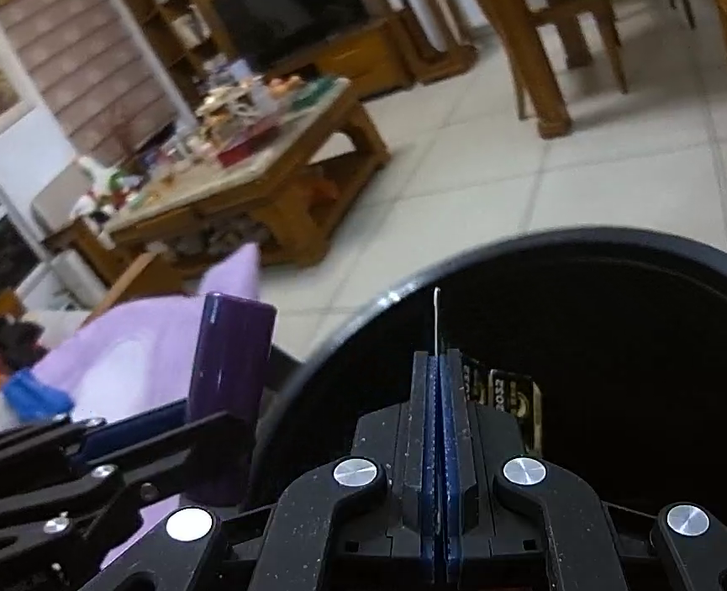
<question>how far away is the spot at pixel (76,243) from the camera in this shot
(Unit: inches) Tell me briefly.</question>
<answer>116.5 inches.</answer>
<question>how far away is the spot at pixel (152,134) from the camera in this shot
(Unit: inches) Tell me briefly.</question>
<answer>157.3 inches.</answer>
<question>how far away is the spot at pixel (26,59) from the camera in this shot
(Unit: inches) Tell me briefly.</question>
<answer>122.4 inches.</answer>
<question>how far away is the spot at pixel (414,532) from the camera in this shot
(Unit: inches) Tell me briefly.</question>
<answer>3.1 inches.</answer>
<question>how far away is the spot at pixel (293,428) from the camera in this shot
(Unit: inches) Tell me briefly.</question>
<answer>11.7 inches.</answer>
